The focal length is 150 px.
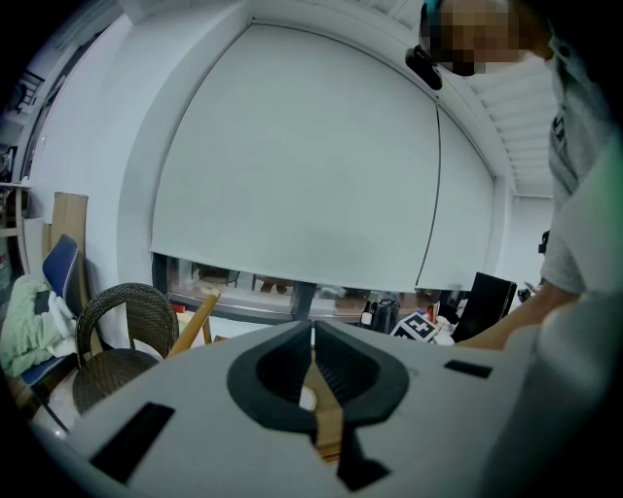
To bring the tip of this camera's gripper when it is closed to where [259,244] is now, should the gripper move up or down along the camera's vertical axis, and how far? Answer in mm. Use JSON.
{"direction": "up", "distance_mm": 75}

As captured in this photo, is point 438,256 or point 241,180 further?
point 438,256

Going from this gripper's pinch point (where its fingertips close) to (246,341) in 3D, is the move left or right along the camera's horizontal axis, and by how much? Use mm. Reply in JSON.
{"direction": "left", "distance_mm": 44}

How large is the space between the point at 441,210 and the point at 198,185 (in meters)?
1.648

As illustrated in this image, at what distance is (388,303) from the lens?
0.889 metres

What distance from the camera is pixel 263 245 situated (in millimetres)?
685

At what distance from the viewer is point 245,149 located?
587 mm

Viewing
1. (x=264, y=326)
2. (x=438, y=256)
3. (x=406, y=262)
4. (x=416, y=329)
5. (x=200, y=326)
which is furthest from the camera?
(x=438, y=256)

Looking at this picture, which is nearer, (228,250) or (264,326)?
(228,250)

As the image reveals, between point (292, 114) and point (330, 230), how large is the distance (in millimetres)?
653

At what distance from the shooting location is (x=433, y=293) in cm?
144.8

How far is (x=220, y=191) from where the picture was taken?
1.952 feet

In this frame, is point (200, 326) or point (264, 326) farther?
point (264, 326)

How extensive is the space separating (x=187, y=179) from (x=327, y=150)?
0.717 metres

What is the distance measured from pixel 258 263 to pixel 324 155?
643mm

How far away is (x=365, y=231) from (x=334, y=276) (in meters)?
0.308

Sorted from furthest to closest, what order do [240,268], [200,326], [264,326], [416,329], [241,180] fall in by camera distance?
1. [264,326]
2. [240,268]
3. [241,180]
4. [200,326]
5. [416,329]

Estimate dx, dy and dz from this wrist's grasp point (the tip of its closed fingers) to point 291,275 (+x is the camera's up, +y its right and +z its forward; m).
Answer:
(-0.084, -0.112, 0.631)

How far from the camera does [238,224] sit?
25.28 inches

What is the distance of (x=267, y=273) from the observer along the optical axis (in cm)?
71.0

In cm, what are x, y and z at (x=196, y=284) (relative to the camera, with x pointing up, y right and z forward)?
(-29.2, -95.2, 101.1)

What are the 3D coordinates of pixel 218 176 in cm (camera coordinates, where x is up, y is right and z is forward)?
(34.2, -43.8, 58.1)

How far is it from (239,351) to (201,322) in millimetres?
291

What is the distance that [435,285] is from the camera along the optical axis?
107.6cm

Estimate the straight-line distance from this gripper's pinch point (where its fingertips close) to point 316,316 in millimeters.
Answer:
995

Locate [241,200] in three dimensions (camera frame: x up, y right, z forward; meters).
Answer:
(0.225, -0.325, 0.627)

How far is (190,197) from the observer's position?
0.563 meters
